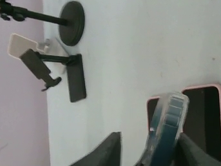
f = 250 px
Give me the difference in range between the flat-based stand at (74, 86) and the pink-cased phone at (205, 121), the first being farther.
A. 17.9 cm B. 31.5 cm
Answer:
B.
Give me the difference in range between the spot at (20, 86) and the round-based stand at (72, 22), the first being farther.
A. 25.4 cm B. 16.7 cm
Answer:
B.
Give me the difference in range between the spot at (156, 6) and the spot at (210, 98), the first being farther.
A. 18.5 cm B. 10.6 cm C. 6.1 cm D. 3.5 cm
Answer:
B.
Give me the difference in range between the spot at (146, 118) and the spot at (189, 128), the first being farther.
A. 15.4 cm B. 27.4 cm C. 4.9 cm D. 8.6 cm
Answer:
D.
